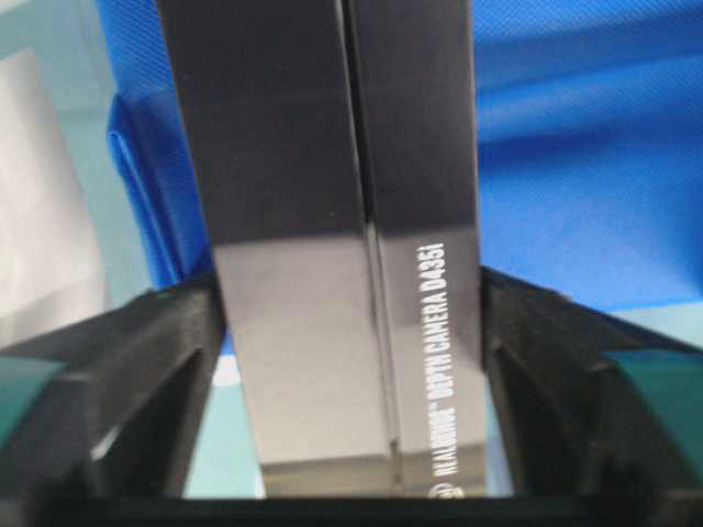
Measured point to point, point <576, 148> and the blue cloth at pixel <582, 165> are seven millimetres apart.
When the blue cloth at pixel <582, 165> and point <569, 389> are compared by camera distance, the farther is the blue cloth at pixel <582, 165>.
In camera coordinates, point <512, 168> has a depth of two hundred thirty millimetres.
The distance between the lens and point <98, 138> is two hundred thirty-five millimetres.
